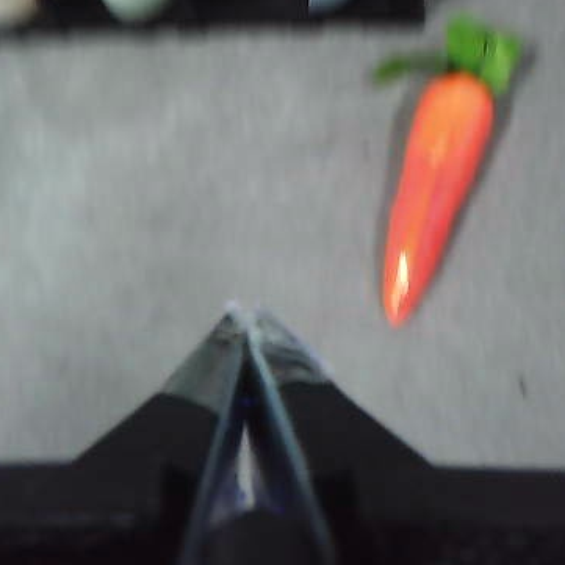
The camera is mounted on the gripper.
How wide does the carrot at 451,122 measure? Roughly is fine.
4 centimetres.
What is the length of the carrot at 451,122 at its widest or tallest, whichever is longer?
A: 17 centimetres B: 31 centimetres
A: 17 centimetres
